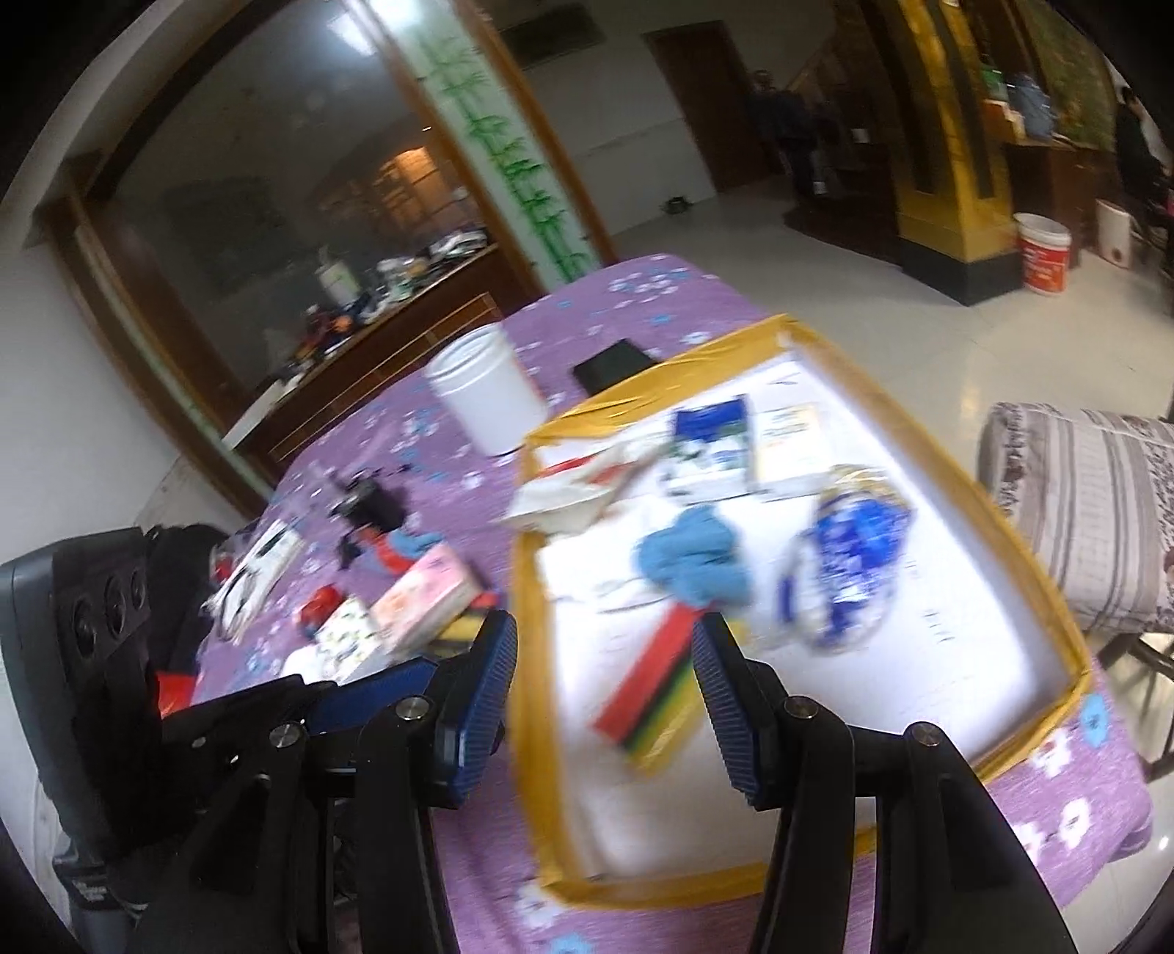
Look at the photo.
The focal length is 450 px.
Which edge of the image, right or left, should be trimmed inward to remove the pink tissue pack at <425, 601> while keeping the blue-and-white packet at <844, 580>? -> left
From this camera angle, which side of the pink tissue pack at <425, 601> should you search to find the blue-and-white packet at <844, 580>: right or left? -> right
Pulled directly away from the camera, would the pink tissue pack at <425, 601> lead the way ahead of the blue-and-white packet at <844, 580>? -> yes
